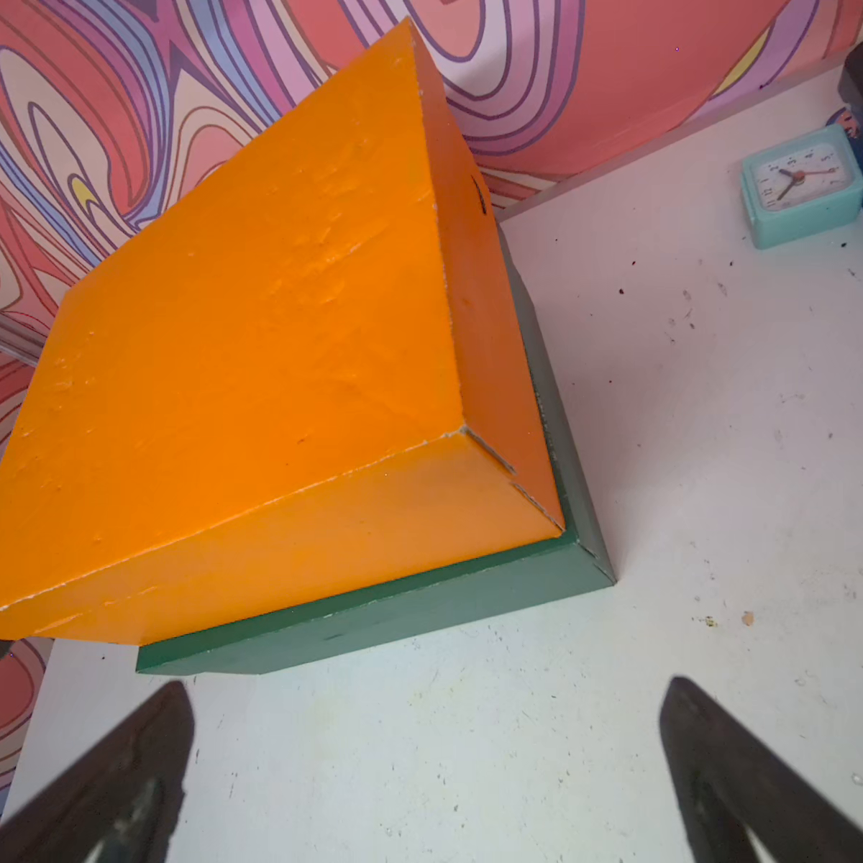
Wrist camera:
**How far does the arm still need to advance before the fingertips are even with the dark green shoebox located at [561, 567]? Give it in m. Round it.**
About 0.14 metres.

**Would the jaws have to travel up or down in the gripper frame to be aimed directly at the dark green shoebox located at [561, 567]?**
You'd move down.

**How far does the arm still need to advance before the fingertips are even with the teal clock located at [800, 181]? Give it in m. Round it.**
About 0.33 metres.

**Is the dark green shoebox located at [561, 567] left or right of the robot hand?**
Pretty sure it's right.

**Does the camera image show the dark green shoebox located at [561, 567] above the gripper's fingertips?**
Yep.

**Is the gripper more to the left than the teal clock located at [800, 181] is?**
yep

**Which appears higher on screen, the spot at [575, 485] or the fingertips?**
The spot at [575, 485] is higher in the frame.

